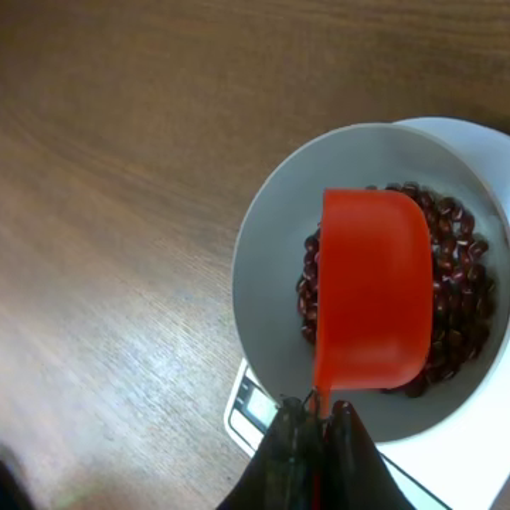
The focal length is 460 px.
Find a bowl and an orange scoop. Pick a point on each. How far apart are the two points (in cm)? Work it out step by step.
Bowl: pixel (364, 155), depth ≈ 19.4 cm
Orange scoop: pixel (374, 323), depth ≈ 9.4 cm
Gap across the image ≈ 5.6 cm
Depth gap = 19.4 - 9.4 = 10.0 cm
Total distance = √(gap across the image² + depth gap²) = √(5.6² + 10.0²) = 11.5 cm
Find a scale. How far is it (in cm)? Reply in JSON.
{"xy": [459, 482], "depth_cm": 20.5}
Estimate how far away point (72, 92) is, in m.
0.455
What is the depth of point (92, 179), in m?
0.421
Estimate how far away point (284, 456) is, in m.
0.068
